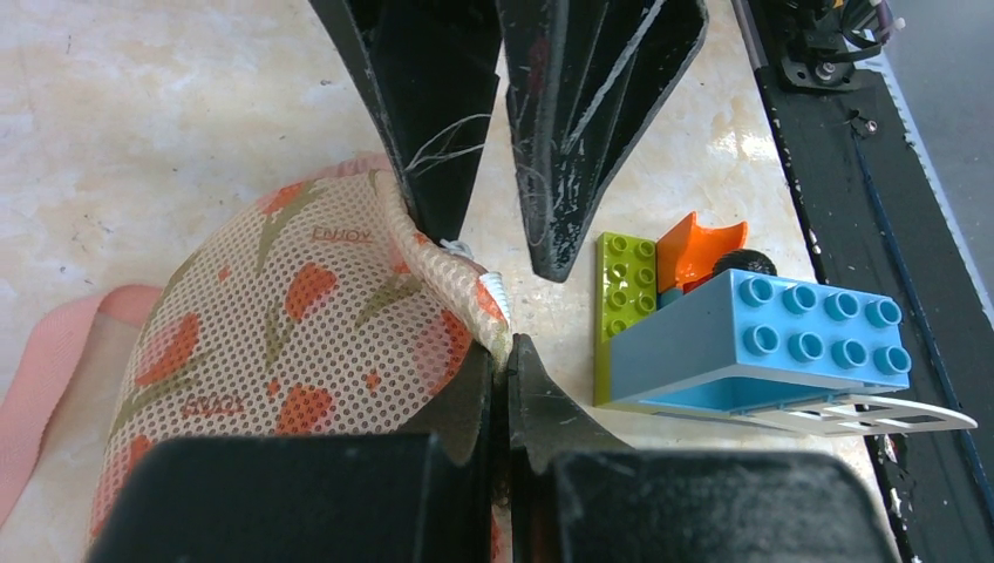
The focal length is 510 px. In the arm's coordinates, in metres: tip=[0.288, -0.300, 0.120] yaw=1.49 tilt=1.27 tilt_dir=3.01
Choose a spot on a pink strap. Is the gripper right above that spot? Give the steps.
Pink strap: pixel (56, 340)
Where the gripper would land: (505, 347)
Offset right in the picture ≈ -0.178 m
Offset up in the picture ≈ 0.019 m
Picture right, in the arm's axes = (cos(yaw), sin(yaw)) = (cos(1.49), sin(1.49)) = (0.081, 0.997)
Picture up, in the arm's axes = (-sin(yaw), cos(yaw)) = (-0.997, 0.081)
Move = offset right · picture right + offset up · picture up = -0.178 · (0.081, 0.997) + 0.019 · (-0.997, 0.081) = (-0.033, -0.176) m
New position = tip + move = (0.288, -0.300) + (-0.033, -0.176) = (0.255, -0.476) m
Distance to move = √((-0.033)² + (-0.176)²) = 0.179 m
Lined up (within 0.02 m)? 0.179 ≥ 0.02, so no
